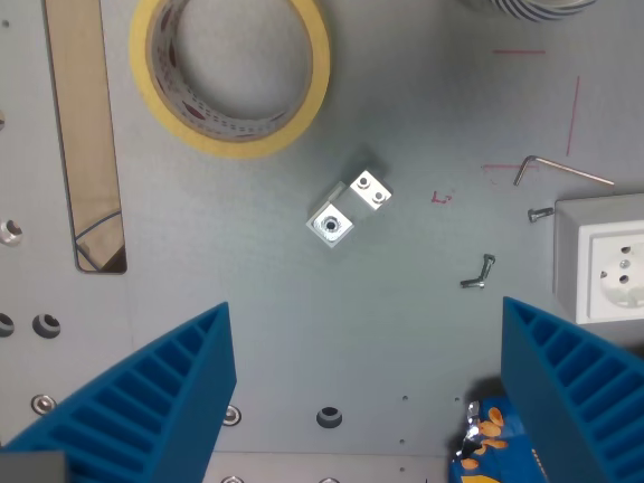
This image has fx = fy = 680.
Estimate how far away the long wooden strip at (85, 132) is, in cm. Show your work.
Physical span ≈ 3.1 cm
Edge pixels: (59, 136), (111, 130)
Apparent span = √((111 − 59)² + (136 − 130)²) = 52 px
Distance = focal length × physical span / apparent span = 680 × 3.1 / 52 = 40.5 cm
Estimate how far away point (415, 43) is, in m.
0.38
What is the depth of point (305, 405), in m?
0.47
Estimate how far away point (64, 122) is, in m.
0.40
